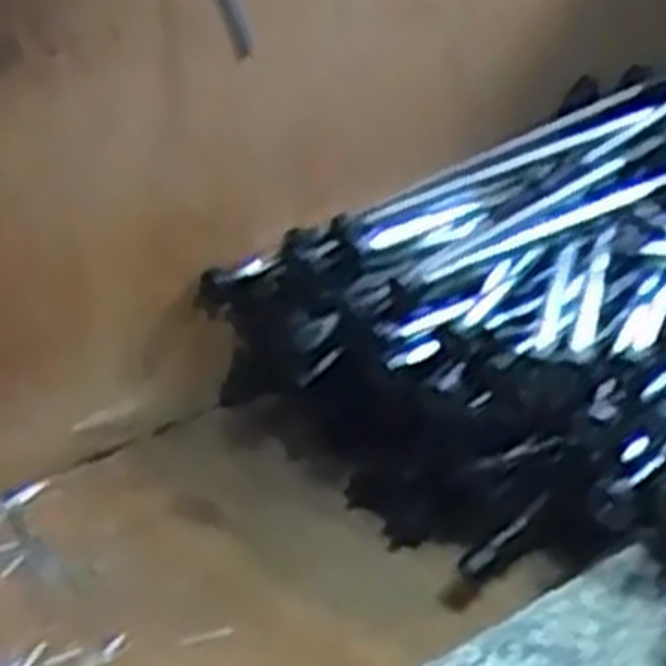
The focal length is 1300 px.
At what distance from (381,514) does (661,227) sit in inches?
8.00

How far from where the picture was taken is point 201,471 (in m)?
0.72

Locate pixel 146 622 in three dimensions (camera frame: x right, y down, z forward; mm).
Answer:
(-87, 134, 606)

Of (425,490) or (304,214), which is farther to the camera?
(304,214)

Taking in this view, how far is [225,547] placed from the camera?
649 mm

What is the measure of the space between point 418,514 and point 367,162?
0.23 metres

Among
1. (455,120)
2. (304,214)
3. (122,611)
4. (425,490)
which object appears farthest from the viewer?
(455,120)

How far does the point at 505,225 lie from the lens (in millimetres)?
692

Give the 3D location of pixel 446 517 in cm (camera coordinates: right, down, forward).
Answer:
(5.5, 9.2, 66.6)

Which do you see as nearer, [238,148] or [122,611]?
[122,611]

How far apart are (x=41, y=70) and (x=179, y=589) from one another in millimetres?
253

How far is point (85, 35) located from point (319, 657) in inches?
12.58

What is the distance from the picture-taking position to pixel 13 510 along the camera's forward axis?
69.4cm

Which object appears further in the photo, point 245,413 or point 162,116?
point 245,413

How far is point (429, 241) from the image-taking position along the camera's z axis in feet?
2.29

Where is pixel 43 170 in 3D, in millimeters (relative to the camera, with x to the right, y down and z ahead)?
(-143, -80, 632)

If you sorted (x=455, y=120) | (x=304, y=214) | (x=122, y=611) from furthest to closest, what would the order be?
1. (x=455, y=120)
2. (x=304, y=214)
3. (x=122, y=611)

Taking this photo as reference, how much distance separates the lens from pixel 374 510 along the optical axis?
68.4cm

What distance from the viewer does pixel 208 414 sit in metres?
0.77

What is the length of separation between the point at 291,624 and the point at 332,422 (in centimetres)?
14.6

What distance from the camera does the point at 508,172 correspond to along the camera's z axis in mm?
751

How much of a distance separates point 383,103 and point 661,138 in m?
0.16

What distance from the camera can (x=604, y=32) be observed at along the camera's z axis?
886mm
